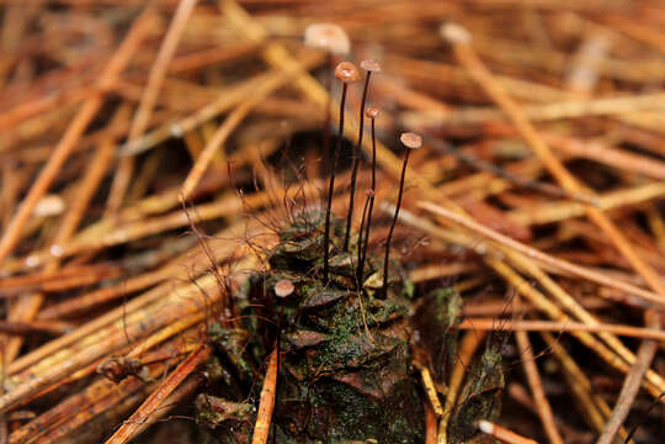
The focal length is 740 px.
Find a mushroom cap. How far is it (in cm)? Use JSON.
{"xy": [328, 38], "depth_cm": 9.5}
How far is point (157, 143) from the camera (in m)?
0.127
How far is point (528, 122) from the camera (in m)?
0.126
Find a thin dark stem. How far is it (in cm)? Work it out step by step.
Position in the image: (333, 176)
Edges: (325, 283), (345, 83)
Apparent span = sqrt((345 - 325)^2 + (283 - 83)^2) = 201 px
Physical span ≈ 2.2 cm
Distance from the camera = focal length * physical span / apparent span = 740 * 2.2 / 201 = 8.1 cm
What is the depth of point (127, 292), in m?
0.099
